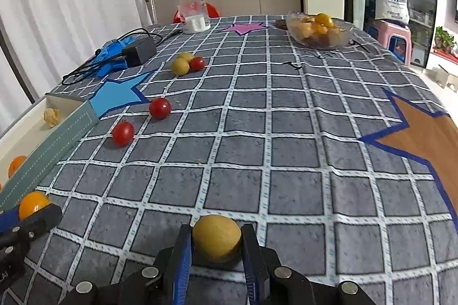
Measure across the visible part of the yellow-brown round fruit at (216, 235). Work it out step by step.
Actual size ≈ 2.5 cm
Opposite edges: (216, 214), (216, 262)
Size in the image = 262 - 214 = 48 px
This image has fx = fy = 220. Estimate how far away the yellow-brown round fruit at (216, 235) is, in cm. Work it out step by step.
Distance = focal length * actual size / size in the image = 220 * 2.5 / 48 = 11.5 cm
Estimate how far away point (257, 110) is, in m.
0.21
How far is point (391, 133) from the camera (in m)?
0.16
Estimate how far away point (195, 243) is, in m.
0.11
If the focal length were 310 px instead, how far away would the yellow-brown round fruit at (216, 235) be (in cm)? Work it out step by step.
Distance = focal length * actual size / size in the image = 310 * 2.5 / 48 = 16.1 cm
